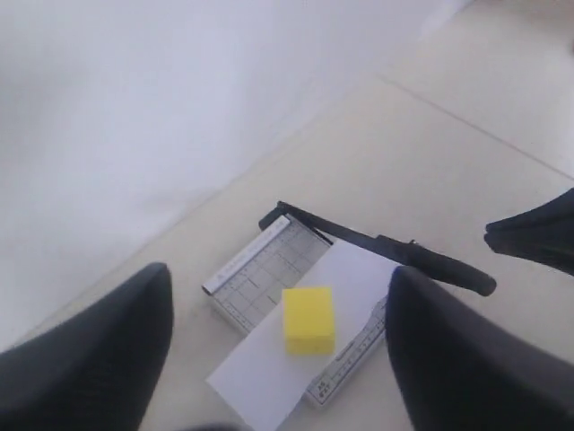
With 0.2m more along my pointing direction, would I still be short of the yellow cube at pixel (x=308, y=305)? Yep.
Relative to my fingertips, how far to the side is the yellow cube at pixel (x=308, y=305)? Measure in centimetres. Around 3.8cm to the right.
